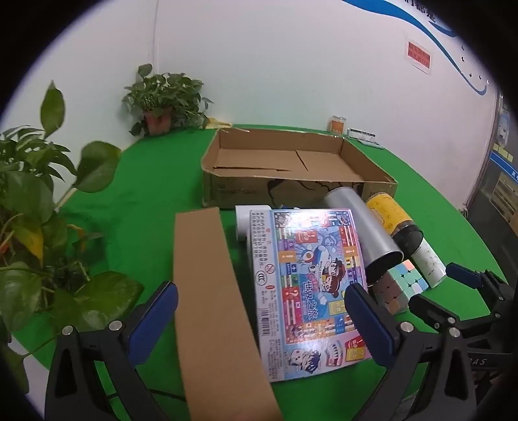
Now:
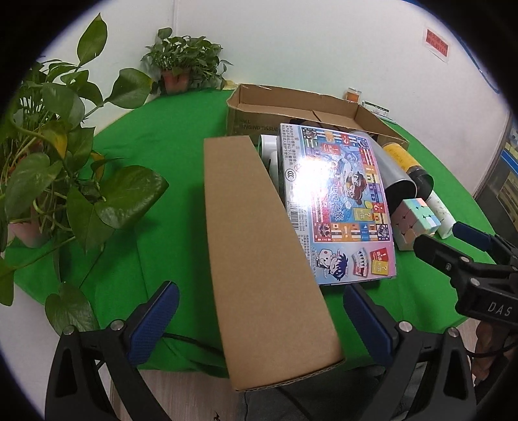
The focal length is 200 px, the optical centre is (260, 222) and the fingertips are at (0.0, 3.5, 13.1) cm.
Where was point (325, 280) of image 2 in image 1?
[297, 375]
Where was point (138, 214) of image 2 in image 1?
[120, 316]
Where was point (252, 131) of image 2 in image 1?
[228, 196]
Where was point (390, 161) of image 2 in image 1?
[374, 224]
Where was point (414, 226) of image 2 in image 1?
[398, 297]
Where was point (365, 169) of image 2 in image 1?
[345, 252]
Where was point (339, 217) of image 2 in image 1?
[313, 315]
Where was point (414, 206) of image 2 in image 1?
[400, 274]
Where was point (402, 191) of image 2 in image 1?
[387, 261]
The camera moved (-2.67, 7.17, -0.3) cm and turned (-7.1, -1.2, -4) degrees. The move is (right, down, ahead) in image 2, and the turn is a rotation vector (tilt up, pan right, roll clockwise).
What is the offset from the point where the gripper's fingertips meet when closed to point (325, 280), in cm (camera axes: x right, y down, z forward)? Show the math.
Same point in image 1: (297, 375)
Lens distortion: too large to triangulate
Depth ≈ 15.6 cm
Right of the camera ≈ 5.5 cm
Down from the camera ≈ 4.9 cm
From the fingertips = (right, down, depth) - fingertips = (5.5, 4.9, 15.6) - (0.0, 3.5, 13.1) = (5.5, 1.4, 2.5) cm
Between the fingers? no
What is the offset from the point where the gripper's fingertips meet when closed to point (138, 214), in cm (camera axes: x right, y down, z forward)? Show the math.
Same point in image 1: (120, 316)
Lens distortion: too large to triangulate
Depth ≈ 17.8 cm
Right of the camera ≈ -12.5 cm
Down from the camera ≈ -0.8 cm
From the fingertips = (right, down, depth) - fingertips = (-12.5, -0.8, 17.8) - (0.0, 3.5, 13.1) = (-12.5, -4.3, 4.7) cm
Between the fingers? no
